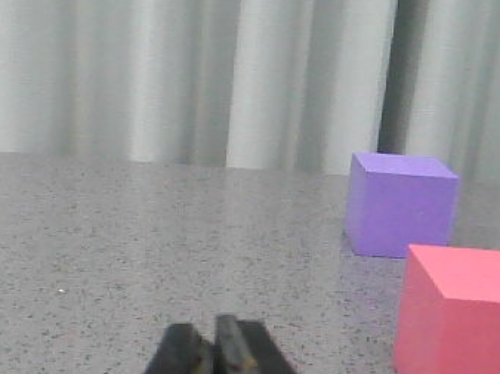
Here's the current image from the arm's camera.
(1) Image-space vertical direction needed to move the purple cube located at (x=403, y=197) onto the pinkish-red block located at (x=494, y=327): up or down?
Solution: down
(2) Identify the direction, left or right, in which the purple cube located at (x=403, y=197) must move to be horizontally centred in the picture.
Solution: left
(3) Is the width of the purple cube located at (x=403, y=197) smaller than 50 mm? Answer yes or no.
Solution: no
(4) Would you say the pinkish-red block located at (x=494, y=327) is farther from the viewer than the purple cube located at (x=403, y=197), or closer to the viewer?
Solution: closer
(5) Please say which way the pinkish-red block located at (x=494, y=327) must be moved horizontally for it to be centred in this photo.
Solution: left
